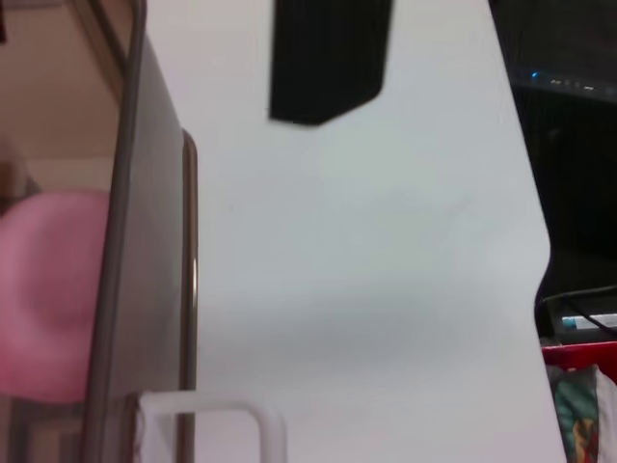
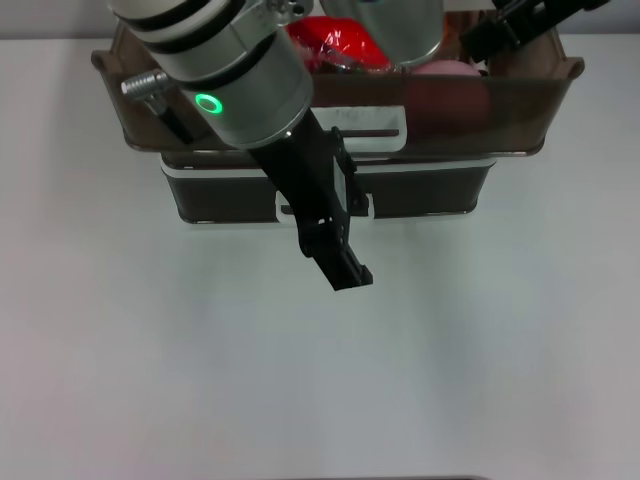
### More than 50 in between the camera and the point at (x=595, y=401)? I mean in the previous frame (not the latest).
no

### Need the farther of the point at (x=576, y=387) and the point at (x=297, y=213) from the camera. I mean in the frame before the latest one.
the point at (x=576, y=387)

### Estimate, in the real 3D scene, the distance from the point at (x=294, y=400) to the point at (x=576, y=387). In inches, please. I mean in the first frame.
around 18.6 in

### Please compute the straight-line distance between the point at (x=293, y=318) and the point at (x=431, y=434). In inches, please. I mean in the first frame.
around 4.6 in

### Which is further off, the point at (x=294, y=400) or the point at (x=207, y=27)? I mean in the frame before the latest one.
the point at (x=207, y=27)

